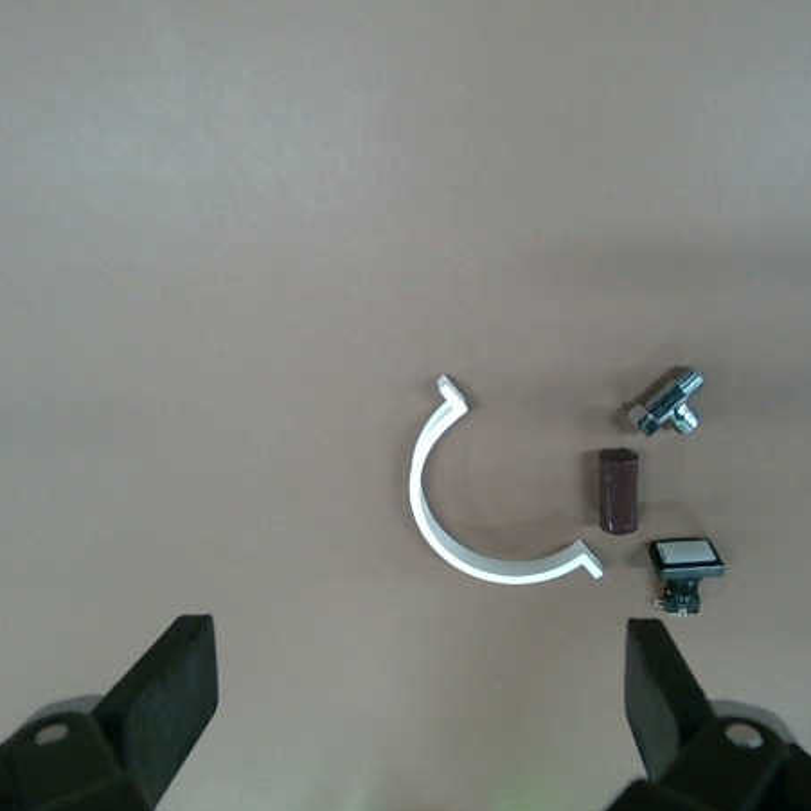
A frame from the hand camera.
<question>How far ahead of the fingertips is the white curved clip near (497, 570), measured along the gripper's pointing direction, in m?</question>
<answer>About 0.383 m</answer>
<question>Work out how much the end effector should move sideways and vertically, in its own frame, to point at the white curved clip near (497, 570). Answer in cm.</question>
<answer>Right by 3.6 cm, down by 11.2 cm</answer>
